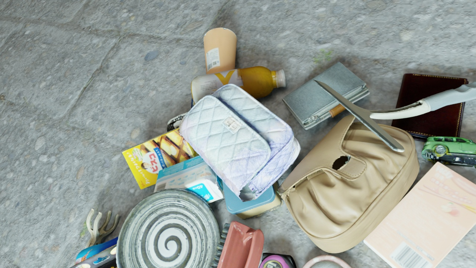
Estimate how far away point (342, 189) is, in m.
0.452
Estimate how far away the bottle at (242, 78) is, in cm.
69.4
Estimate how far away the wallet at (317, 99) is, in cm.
62.6
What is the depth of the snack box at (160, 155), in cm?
68.5
